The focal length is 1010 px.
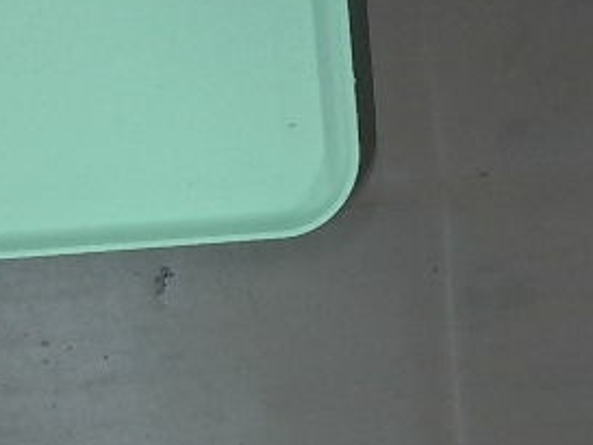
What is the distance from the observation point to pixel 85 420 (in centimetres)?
44.6

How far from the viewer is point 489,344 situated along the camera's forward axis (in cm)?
43.0

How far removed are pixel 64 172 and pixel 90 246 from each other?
32 millimetres

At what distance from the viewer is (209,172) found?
0.429m

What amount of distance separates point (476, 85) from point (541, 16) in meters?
0.038

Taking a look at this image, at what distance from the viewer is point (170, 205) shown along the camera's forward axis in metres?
0.432

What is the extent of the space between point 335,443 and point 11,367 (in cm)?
14.4

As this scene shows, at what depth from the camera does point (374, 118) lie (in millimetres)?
423

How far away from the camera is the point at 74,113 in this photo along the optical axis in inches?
16.94

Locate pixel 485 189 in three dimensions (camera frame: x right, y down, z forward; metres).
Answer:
(0.079, -0.014, 0.423)

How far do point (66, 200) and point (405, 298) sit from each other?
14.8cm

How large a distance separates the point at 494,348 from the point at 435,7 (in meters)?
0.145

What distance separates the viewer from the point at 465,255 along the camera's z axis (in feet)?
1.399

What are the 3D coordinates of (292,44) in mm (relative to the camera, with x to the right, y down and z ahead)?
(-1, -72, 421)

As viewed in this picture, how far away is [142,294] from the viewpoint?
43.8 centimetres

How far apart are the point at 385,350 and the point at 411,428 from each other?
0.037m

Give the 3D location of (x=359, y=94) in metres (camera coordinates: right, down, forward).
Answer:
(0.026, -0.052, 0.421)

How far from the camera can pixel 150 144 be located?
0.430 m
